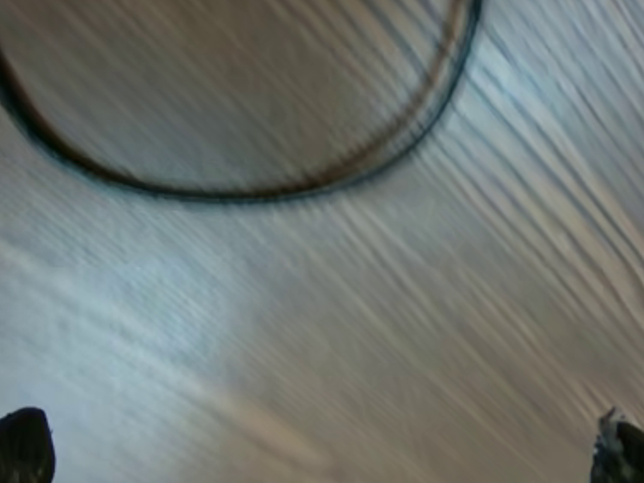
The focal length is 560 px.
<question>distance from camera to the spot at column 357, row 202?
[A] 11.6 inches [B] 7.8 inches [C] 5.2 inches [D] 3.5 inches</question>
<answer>B</answer>
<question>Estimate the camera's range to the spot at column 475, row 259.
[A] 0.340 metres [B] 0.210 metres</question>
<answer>B</answer>
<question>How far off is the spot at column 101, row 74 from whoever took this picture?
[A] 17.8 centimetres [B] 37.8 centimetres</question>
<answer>A</answer>
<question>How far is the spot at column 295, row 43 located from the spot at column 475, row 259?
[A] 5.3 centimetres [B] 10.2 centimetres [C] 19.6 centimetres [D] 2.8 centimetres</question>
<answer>B</answer>
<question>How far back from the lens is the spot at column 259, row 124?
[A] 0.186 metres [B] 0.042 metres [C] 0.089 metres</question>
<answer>A</answer>
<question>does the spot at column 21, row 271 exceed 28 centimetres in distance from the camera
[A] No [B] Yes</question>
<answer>A</answer>
